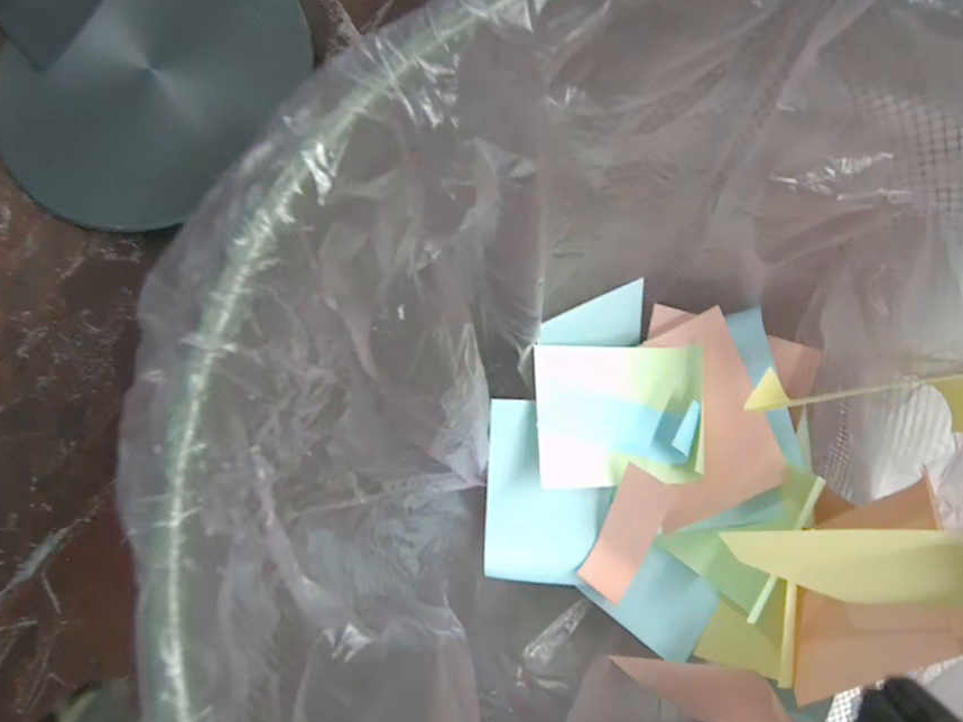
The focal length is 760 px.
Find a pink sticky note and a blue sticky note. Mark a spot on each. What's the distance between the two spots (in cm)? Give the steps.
Pink sticky note: at (715, 694), depth ~ 29.0 cm
Blue sticky note: at (544, 526), depth ~ 30.1 cm
Difference across the image ~ 8.7 cm
Depth difference = 30.1 - 29.0 = 1.1 cm
Distance = sqrt(difference across the image**2 + depth difference**2) = sqrt(8.7**2 + 1.1**2) = 8.8 cm
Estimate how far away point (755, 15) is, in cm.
18.0
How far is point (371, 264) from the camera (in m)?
0.18
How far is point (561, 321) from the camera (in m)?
0.30
